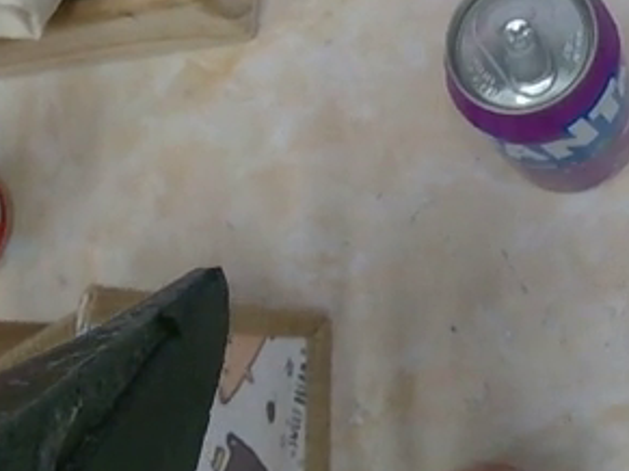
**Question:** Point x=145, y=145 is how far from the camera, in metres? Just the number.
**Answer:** 0.488

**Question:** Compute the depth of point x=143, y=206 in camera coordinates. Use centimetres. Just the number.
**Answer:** 48.2

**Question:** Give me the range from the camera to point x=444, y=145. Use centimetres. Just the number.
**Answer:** 41.1

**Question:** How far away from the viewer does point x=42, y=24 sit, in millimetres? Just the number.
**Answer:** 428

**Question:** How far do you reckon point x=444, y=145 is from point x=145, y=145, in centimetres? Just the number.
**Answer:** 17.4

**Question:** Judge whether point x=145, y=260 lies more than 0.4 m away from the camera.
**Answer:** Yes.

